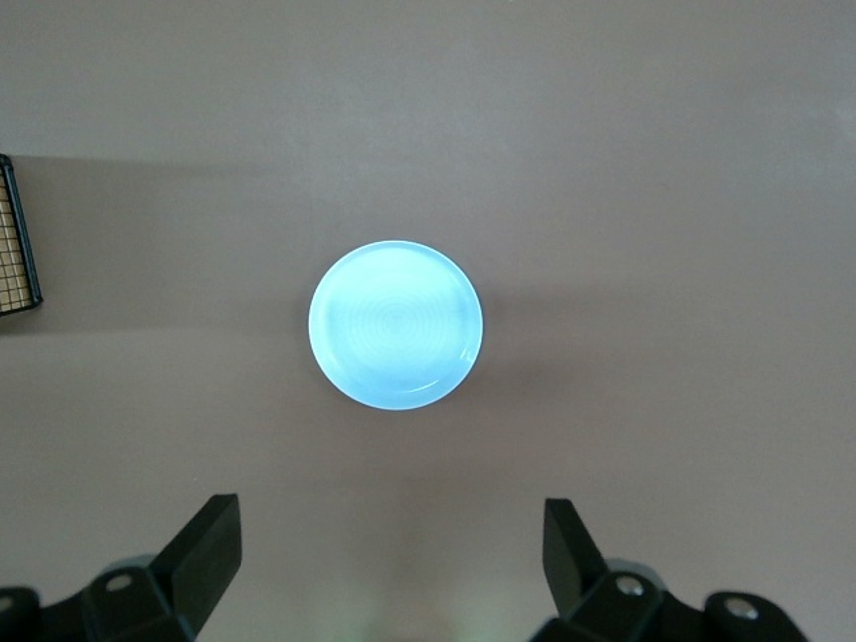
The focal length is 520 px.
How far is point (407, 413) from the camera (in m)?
0.591
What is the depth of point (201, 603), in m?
0.126
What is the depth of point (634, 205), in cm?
54.4
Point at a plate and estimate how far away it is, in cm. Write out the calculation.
Location: (396, 324)
Edges: (309, 325), (482, 325)
Span in pixels = 482 - 309 = 173 px
True span: about 18.7 cm
Depth = focal length * true span / span in pixels = 520 * 18.7 / 173 = 56.2 cm
